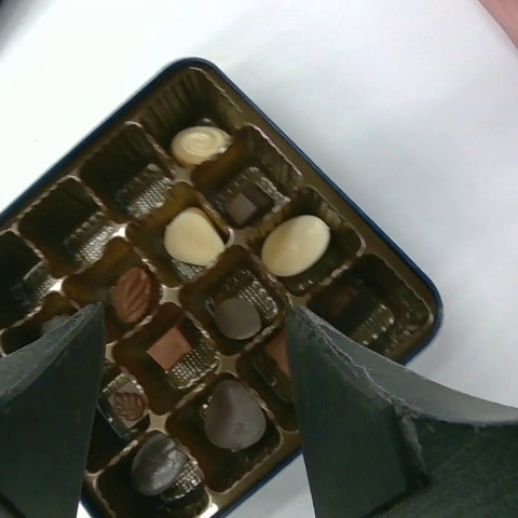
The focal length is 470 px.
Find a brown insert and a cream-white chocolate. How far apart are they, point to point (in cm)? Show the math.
Brown insert: at (228, 464), depth ≈ 22.7 cm
Cream-white chocolate: at (297, 242), depth ≈ 23.8 cm
Offset across the image ≈ 11.5 cm
Depth offset = 23.8 - 22.7 = 1.1 cm
Total distance = √(offset across the image² + depth offset²) = √(11.5² + 1.1²) = 11.6 cm
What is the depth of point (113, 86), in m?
0.304
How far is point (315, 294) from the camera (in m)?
0.220
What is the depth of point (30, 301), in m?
0.282
